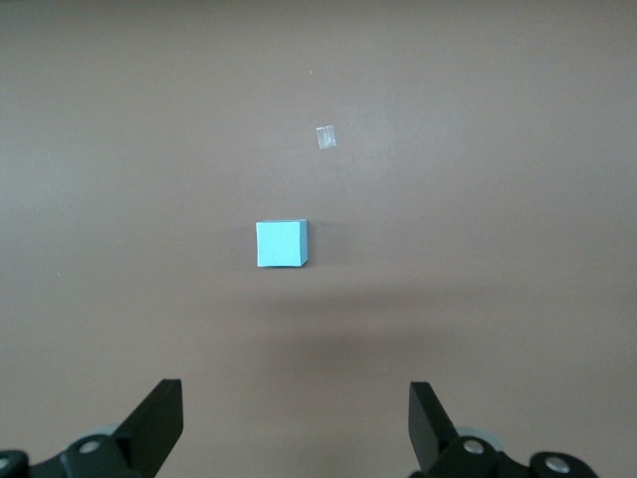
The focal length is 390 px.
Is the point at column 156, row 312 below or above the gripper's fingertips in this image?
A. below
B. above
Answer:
B. above
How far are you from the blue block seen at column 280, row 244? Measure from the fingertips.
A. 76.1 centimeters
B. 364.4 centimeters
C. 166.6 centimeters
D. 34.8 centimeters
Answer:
D. 34.8 centimeters
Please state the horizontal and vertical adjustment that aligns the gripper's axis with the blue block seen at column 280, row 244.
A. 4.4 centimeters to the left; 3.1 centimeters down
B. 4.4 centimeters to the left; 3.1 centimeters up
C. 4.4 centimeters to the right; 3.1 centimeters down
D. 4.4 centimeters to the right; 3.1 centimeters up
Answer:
B. 4.4 centimeters to the left; 3.1 centimeters up
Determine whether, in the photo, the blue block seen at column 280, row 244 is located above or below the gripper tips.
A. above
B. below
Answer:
A. above
